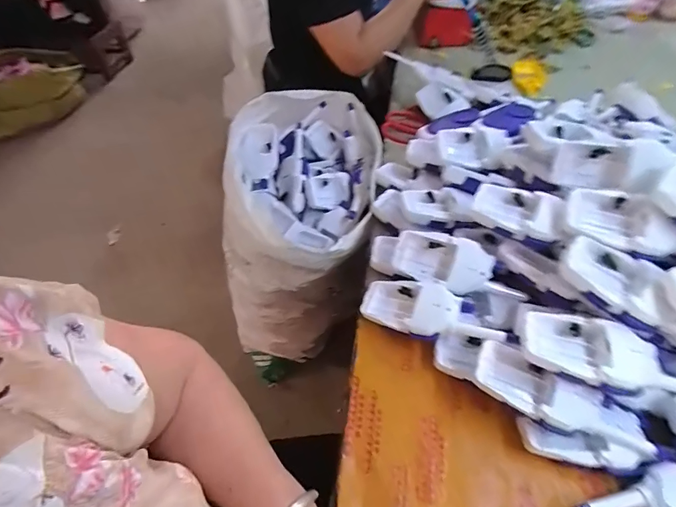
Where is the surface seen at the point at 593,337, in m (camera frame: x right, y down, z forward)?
(0.246, 0.081, 0.395)

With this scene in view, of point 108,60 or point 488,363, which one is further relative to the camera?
point 108,60

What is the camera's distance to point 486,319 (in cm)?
45.9

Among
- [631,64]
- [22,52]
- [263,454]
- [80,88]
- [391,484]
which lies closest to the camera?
[263,454]

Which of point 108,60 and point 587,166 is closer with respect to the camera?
point 587,166

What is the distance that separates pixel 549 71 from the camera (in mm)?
918

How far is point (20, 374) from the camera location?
16.5cm

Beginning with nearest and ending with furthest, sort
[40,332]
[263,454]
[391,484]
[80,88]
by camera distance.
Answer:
[40,332]
[263,454]
[391,484]
[80,88]

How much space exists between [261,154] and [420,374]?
437 mm

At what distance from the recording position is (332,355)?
1152 mm

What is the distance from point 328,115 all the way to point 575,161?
1.396ft

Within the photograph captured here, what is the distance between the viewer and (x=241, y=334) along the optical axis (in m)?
1.024

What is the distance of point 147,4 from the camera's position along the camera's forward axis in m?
2.202

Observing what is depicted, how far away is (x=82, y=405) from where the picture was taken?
19.1cm

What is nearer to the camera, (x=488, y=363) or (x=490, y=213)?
(x=488, y=363)

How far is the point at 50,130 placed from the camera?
1.905m

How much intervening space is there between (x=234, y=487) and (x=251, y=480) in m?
0.014

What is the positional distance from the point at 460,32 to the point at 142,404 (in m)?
1.107

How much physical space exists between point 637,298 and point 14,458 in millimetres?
469

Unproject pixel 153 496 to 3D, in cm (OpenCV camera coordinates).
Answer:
(-10.9, 14.2, 22.2)

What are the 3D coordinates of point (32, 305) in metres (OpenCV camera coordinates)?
(-0.161, 0.027, 0.196)

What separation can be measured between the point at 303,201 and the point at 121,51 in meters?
2.113

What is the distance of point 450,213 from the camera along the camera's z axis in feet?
1.731
